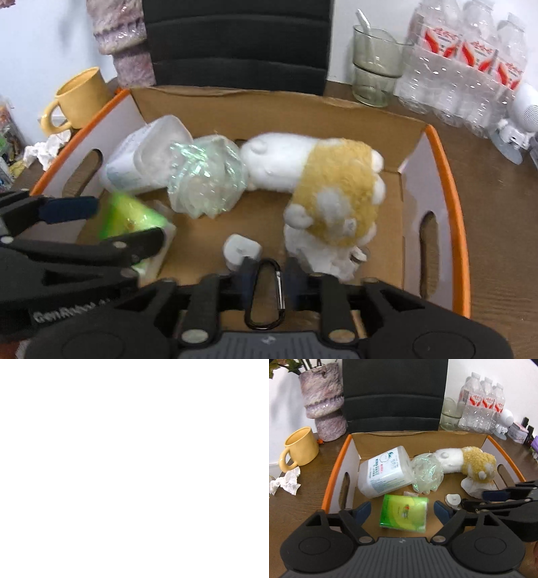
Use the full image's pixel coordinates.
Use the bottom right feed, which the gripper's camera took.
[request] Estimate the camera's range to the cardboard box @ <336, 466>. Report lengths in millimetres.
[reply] 166 millimetres
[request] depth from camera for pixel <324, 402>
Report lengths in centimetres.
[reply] 24.7 centimetres
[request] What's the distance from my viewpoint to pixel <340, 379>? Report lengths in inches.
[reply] 10.0 inches
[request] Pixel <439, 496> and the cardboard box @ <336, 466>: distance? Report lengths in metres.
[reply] 0.182 metres
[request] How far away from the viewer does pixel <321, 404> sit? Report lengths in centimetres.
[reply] 24.5 centimetres
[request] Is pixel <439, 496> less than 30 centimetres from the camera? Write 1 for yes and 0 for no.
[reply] 1
